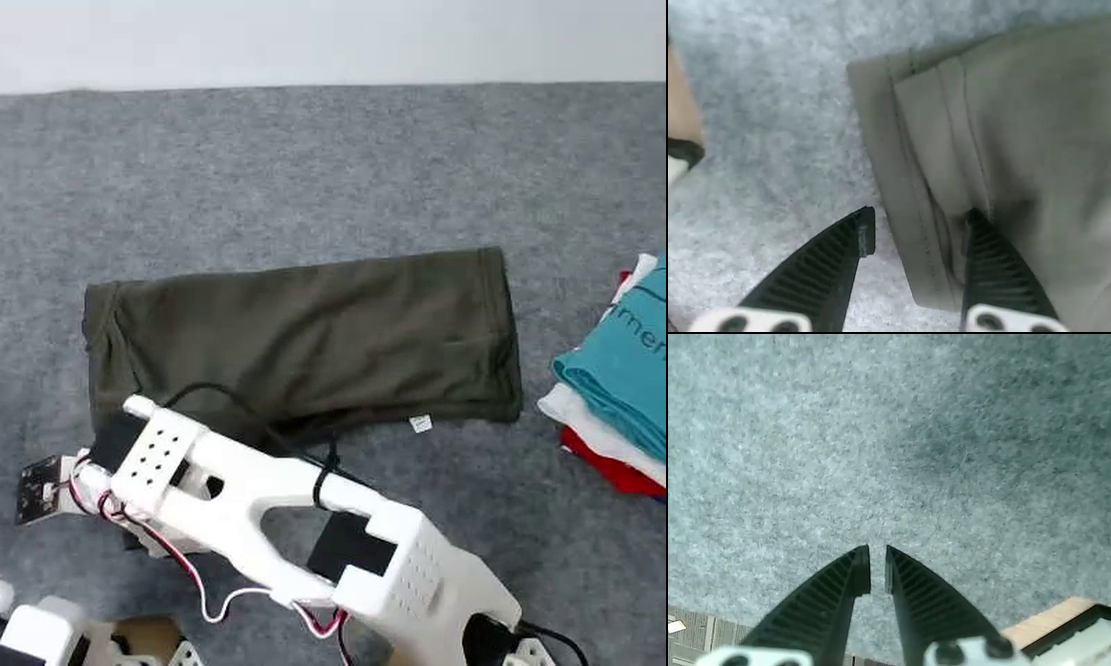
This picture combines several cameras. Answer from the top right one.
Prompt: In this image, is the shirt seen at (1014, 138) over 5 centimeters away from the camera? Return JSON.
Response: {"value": true}

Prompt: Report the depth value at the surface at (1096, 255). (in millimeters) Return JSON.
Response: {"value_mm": 122}

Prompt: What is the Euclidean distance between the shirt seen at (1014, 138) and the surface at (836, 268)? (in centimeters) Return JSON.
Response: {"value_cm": 7.0}

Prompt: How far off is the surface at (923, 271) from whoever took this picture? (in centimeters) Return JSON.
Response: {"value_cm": 14.3}

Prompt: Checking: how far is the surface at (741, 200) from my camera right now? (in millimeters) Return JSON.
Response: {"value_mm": 129}

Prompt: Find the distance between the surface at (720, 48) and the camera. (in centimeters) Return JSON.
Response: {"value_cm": 9.5}

